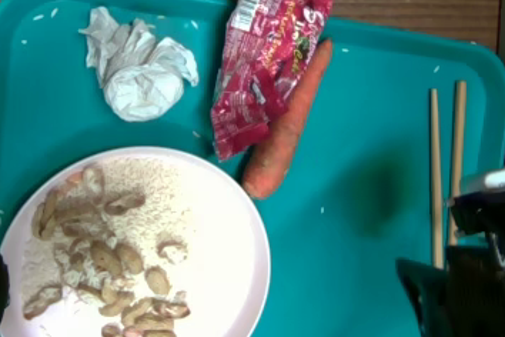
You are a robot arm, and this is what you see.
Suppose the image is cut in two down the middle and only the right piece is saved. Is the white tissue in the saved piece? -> no
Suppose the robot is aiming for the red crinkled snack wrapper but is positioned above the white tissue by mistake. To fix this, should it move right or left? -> right
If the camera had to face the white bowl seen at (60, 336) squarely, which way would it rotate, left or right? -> left
